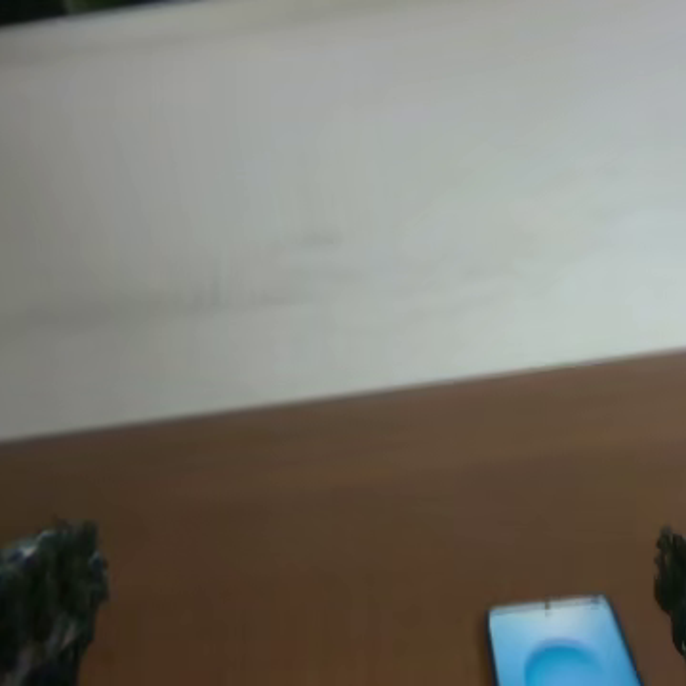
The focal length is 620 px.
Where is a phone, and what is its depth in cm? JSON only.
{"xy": [555, 637], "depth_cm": 35.8}
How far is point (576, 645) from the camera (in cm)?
35.2
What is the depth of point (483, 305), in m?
0.623
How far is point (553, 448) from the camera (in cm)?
52.5
